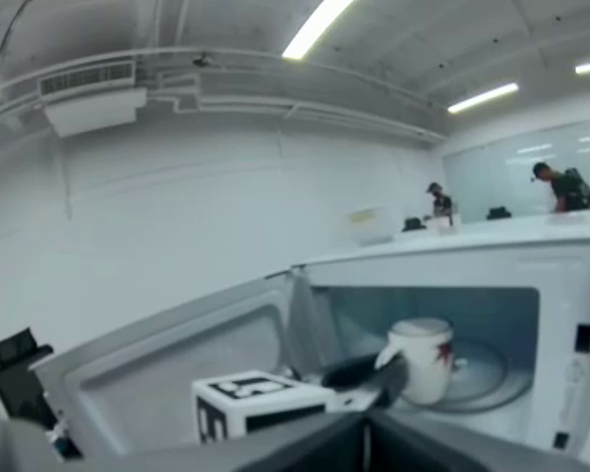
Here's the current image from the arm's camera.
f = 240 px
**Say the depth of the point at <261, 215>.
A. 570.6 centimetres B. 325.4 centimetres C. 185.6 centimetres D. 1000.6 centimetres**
B

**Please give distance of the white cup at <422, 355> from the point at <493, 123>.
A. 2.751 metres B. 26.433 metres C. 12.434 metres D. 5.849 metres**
D

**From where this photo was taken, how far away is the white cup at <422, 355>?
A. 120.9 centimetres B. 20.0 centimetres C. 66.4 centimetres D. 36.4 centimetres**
B

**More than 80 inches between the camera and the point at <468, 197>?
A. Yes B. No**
A

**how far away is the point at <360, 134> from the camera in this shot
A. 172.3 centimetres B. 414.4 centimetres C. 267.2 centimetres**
B

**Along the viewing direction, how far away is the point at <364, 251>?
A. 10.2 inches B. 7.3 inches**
A

